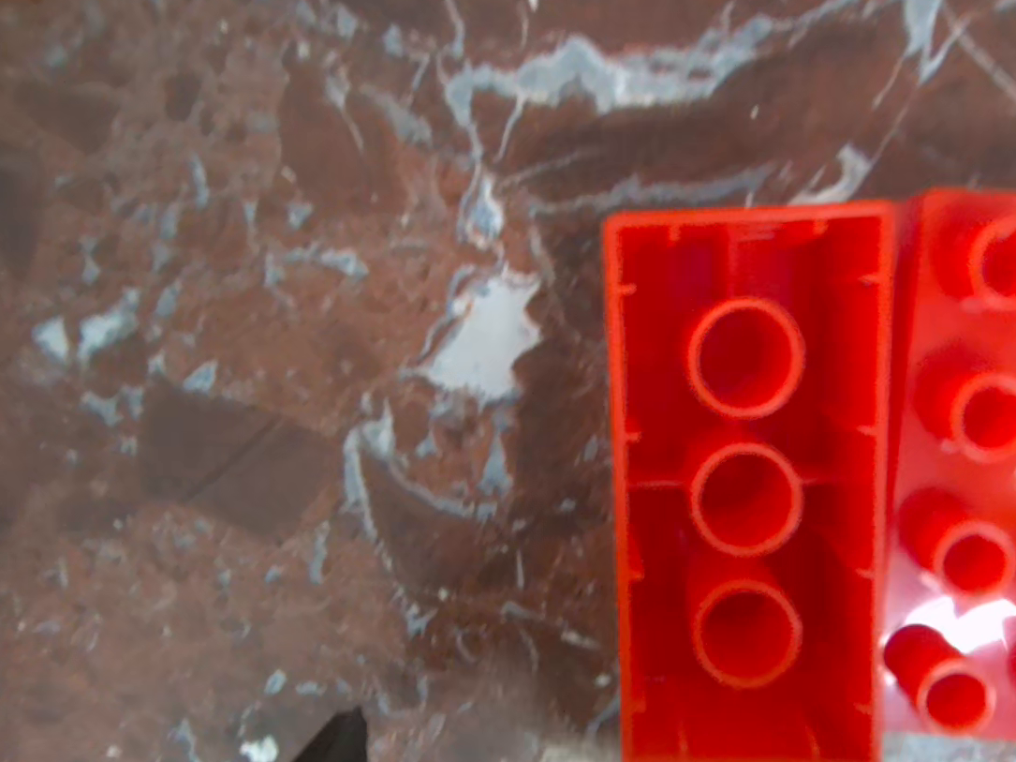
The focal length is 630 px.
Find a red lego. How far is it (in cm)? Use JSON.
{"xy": [748, 298], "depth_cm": 7.1}
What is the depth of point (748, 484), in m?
0.078
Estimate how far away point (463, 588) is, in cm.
10.3
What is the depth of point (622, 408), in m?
0.073
